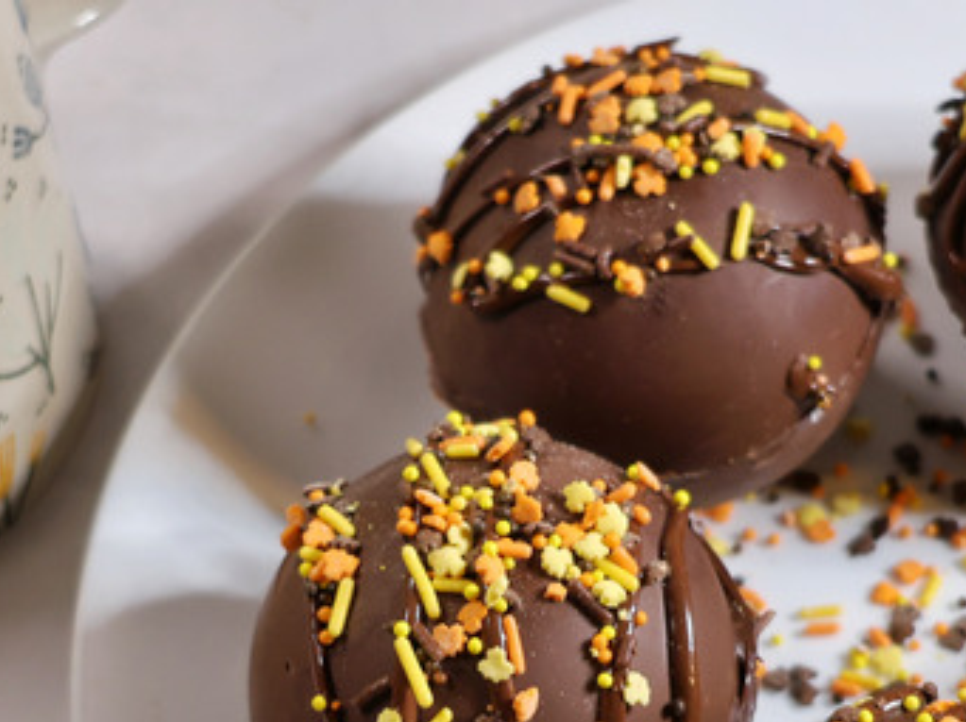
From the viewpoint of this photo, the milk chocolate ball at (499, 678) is 33cm away.
